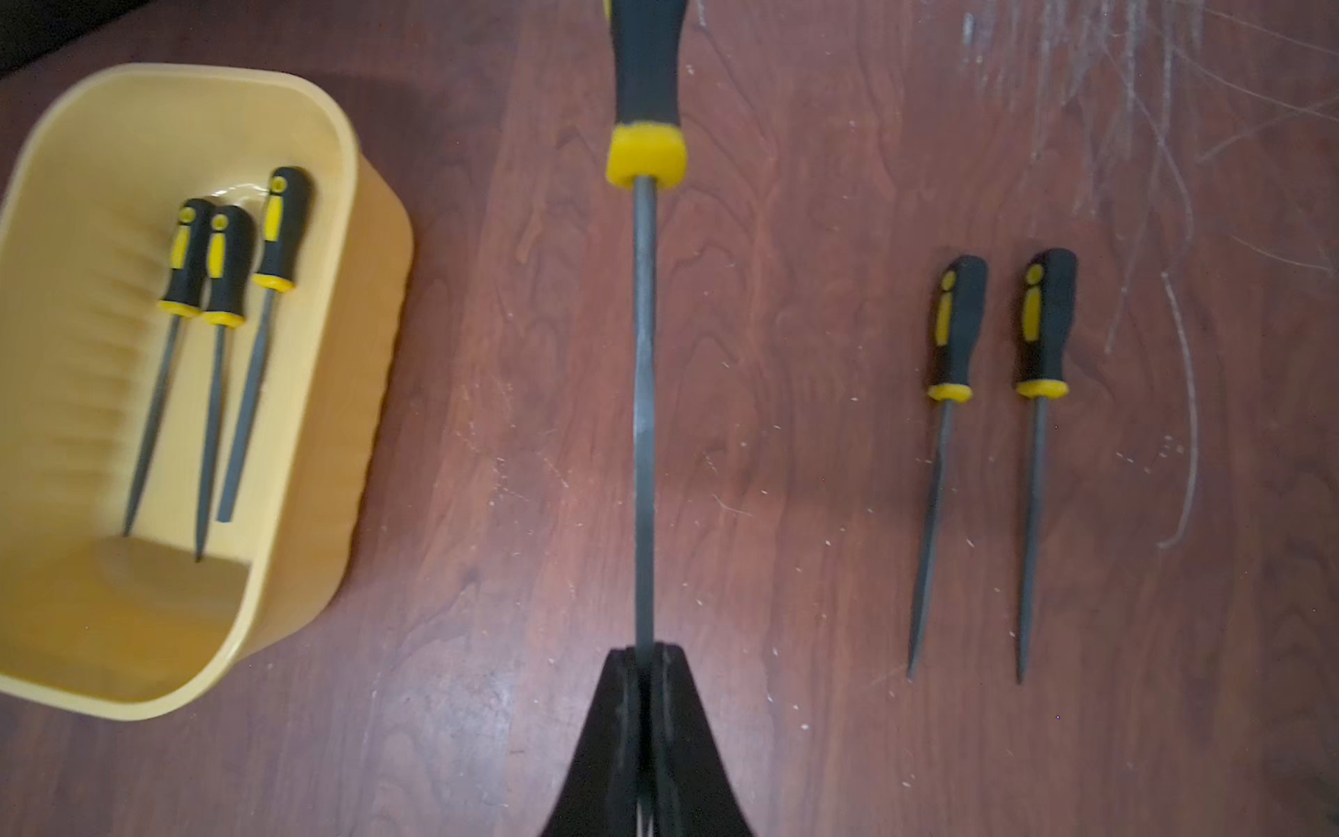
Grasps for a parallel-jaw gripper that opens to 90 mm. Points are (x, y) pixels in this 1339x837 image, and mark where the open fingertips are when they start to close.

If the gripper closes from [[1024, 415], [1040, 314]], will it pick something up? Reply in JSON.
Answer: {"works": false, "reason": "too_narrow"}

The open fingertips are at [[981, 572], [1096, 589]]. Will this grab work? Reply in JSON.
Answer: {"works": false, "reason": "slips"}

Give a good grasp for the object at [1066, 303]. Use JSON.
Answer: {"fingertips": [[980, 361], [1087, 367]]}

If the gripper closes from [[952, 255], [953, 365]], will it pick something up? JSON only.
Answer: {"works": false, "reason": "finger_hits_object"}

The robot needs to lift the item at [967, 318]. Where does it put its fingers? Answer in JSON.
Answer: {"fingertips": [[909, 390], [976, 397]]}

